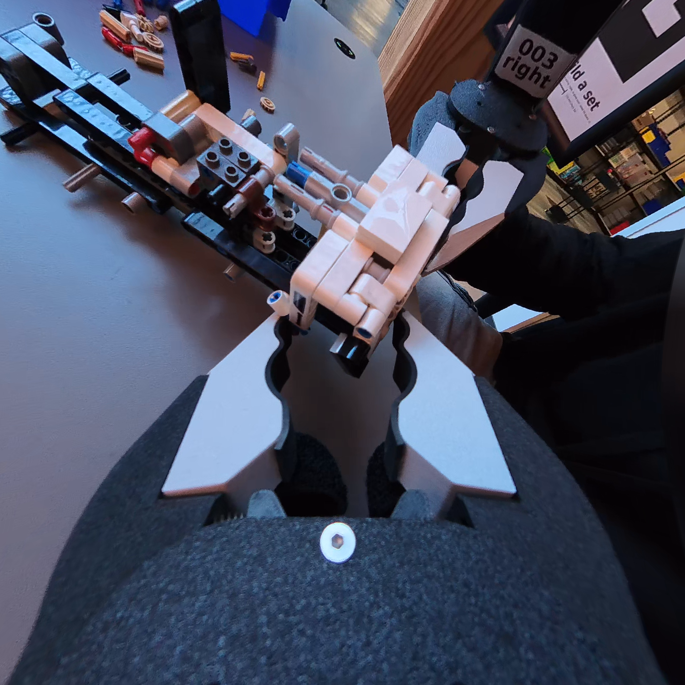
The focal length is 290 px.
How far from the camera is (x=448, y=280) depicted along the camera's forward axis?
49.5 centimetres

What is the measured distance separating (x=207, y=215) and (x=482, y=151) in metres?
0.18

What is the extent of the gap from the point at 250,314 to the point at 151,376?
5.8 cm

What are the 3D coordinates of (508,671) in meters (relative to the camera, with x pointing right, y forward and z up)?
(0.022, 0.037, -0.043)

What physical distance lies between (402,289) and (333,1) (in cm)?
401.9

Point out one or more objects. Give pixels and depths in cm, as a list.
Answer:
- matte grey counter [111, 333]: 12.4 cm
- long black studded-beam chassis [111, 122]: 12.7 cm
- blocky cab [374, 237]: 9.2 cm

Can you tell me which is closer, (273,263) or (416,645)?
(416,645)

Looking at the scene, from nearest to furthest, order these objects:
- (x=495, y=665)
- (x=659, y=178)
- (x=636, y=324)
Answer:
(x=495, y=665) → (x=636, y=324) → (x=659, y=178)

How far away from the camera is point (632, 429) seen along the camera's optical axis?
28.2cm

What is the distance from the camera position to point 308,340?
176 millimetres

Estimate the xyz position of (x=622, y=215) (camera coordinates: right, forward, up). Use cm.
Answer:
(413.0, 423.5, 187.4)

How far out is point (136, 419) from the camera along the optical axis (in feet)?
0.38

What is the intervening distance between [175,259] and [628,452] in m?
0.41

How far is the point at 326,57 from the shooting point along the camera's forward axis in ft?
1.16

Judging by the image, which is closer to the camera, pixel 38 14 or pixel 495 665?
pixel 495 665

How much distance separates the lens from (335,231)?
0.315 ft

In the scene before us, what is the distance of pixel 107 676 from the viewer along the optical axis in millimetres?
37

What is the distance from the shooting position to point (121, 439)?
0.11m
